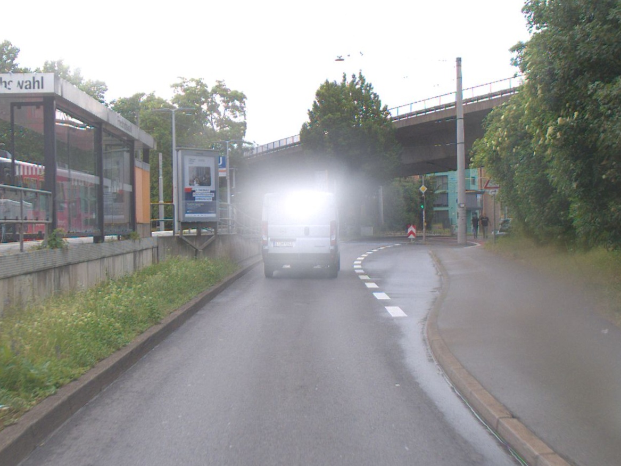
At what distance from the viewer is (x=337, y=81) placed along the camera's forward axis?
6808cm

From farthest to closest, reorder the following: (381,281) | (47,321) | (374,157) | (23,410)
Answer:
(374,157) > (381,281) > (47,321) > (23,410)

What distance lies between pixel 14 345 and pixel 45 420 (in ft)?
4.60

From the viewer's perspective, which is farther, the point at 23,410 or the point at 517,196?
the point at 517,196

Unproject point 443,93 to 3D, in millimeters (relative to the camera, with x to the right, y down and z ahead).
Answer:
(10144, -10190, 66706)

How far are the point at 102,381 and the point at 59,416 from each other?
139 cm

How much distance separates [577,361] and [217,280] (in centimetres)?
1151

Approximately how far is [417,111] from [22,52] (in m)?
32.0

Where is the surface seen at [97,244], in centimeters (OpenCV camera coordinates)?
(-411, 20, 1631)

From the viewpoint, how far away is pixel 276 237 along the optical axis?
22.4m

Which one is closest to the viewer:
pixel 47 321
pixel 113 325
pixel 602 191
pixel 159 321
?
pixel 47 321

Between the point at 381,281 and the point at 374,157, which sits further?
the point at 374,157

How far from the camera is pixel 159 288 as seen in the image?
1472 centimetres

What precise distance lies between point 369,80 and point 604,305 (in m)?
57.8

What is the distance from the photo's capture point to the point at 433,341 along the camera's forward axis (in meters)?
10.8

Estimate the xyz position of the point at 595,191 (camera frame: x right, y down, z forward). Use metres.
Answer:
(5.13, -0.71, 15.93)

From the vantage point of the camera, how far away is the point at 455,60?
56.6 m

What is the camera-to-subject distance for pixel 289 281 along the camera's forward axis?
2129 cm

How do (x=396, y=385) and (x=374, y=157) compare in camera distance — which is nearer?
(x=396, y=385)

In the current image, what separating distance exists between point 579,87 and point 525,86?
152 cm

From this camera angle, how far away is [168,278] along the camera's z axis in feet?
55.2

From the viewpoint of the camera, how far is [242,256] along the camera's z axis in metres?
28.9

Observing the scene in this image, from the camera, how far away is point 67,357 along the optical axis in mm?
7876
